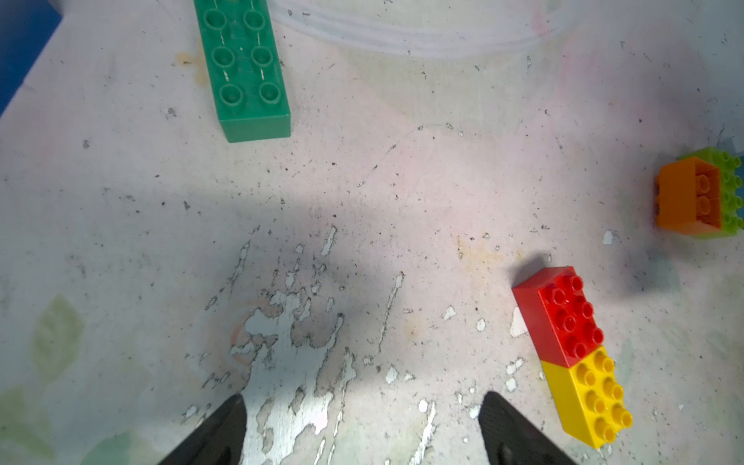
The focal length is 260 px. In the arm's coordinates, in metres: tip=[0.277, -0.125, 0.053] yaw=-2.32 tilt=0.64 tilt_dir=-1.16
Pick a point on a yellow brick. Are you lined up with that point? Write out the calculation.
Yellow brick: at (585, 388)
Going straight down, the gripper lands at: (339, 361)
Offset right in the picture: about 0.141 m
Offset up in the picture: about -0.020 m
Picture right, in the arm's axes = (cos(yaw), sin(yaw)) = (cos(-2.32), sin(-2.32)) = (-0.681, -0.732)
Picture up, in the arm's axes = (-sin(yaw), cos(yaw)) = (0.732, -0.681)
Move = offset right * picture right + offset up * picture up = 0.141 * (-0.681, -0.732) + (-0.020) * (0.732, -0.681) = (-0.111, -0.090) m
Goal = tip + move = (0.277, -0.125) + (-0.111, -0.090) = (0.166, -0.215) m
Distance to move = sqrt((-0.111)^2 + (-0.090)^2) = 0.143 m
Lined up (within 0.02 m)? 0.143 >= 0.02, so no
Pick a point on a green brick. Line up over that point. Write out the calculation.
Green brick: at (252, 104)
Going straight down, the gripper lands at: (339, 361)
Offset right in the picture: about -0.045 m
Offset up in the picture: about 0.115 m
Picture right, in the arm's axes = (cos(yaw), sin(yaw)) = (cos(-2.32), sin(-2.32)) = (-0.681, -0.732)
Picture up, in the arm's axes = (-sin(yaw), cos(yaw)) = (0.732, -0.681)
Move = offset right * picture right + offset up * picture up = -0.045 * (-0.681, -0.732) + 0.115 * (0.732, -0.681) = (0.115, -0.045) m
Goal = tip + move = (0.277, -0.125) + (0.115, -0.045) = (0.392, -0.170) m
Distance to move = sqrt(0.115^2 + (-0.045)^2) = 0.123 m
Already lined up (within 0.02 m)? 0.123 >= 0.02, so no
